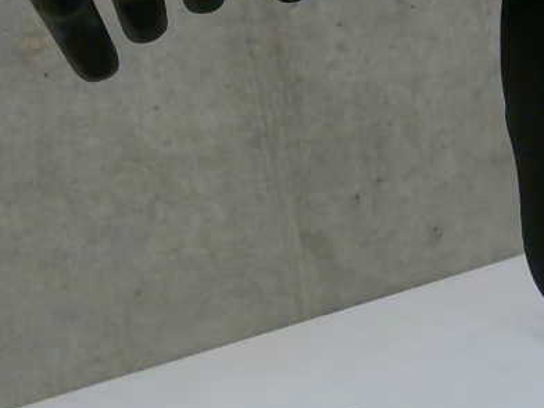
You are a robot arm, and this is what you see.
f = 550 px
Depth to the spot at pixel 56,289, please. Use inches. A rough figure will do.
26 inches
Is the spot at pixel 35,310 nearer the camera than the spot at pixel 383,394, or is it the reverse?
The spot at pixel 383,394
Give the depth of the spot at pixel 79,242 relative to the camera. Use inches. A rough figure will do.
26 inches
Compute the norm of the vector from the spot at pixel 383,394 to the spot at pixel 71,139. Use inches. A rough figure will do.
18 inches
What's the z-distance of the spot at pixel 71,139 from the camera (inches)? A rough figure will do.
25 inches
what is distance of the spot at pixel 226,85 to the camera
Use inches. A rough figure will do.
27 inches
